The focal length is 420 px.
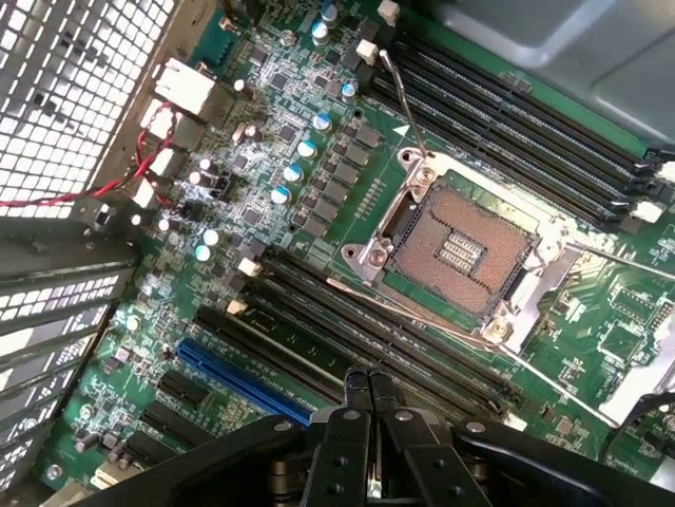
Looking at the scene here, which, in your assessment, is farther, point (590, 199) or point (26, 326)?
point (590, 199)

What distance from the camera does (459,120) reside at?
20.0 centimetres

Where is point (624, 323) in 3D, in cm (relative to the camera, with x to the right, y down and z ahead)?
(14.3, 3.2, 20.4)

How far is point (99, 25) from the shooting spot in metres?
0.14

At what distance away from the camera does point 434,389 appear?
209 mm

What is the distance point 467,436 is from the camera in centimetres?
9.8

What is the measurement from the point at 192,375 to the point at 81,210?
10.0cm

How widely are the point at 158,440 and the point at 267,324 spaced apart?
0.10m

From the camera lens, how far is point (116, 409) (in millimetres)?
229

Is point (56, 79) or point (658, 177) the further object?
point (658, 177)

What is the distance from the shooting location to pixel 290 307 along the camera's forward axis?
8.33 inches

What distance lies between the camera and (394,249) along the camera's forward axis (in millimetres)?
207

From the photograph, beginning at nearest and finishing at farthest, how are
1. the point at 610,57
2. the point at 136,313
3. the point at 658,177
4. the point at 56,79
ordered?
1. the point at 56,79
2. the point at 610,57
3. the point at 658,177
4. the point at 136,313

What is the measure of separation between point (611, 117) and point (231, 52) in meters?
0.19

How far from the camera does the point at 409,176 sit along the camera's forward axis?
20.2cm

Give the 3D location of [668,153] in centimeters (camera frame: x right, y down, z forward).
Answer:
(15.1, -4.8, 18.7)

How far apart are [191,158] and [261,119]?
0.138ft

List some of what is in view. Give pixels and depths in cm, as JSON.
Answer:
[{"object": "bare processor socket", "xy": [464, 248], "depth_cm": 20.7}]
